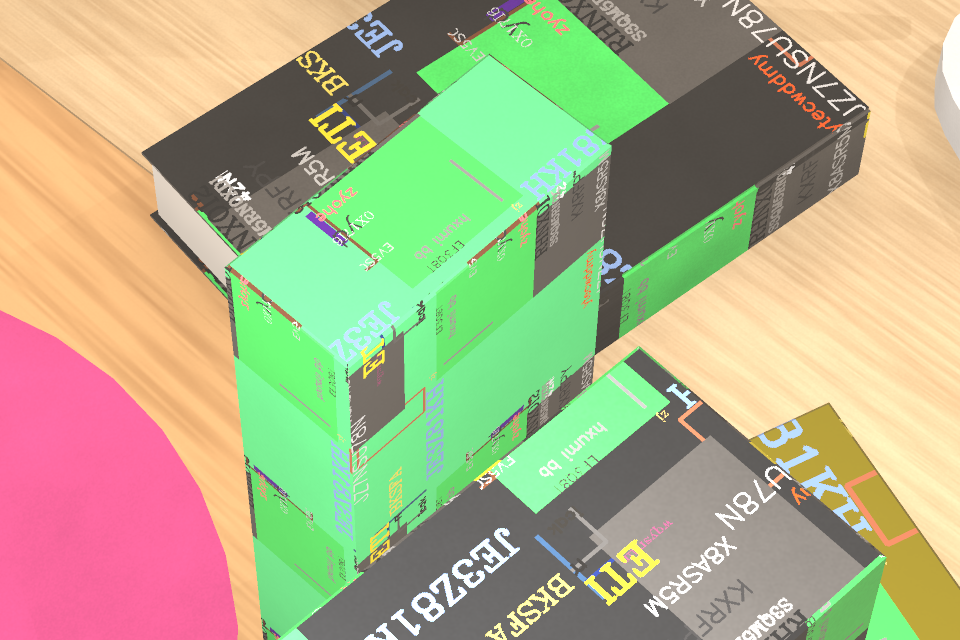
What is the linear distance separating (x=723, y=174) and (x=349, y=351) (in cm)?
24.0

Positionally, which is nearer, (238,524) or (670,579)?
(670,579)

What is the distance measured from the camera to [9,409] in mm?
812

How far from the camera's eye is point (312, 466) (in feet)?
2.209

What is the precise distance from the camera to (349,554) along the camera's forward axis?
0.692 metres

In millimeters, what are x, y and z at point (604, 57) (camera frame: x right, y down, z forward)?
(37, -77, 862)

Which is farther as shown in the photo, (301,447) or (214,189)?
(214,189)

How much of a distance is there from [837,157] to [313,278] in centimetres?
26.8

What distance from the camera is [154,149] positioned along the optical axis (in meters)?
0.841

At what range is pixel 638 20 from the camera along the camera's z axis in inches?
34.24

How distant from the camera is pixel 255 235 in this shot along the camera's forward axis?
82.4cm

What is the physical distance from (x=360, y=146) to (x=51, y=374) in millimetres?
111

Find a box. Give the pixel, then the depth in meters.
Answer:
(412,328), 0.635 meters

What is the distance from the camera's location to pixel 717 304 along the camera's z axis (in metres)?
0.851

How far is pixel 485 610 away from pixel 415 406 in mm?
196

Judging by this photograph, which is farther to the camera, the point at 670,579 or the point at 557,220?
the point at 557,220

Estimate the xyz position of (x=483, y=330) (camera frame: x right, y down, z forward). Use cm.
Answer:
(0.1, 0.2, 66.5)

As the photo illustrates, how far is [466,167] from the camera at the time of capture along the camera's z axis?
652mm
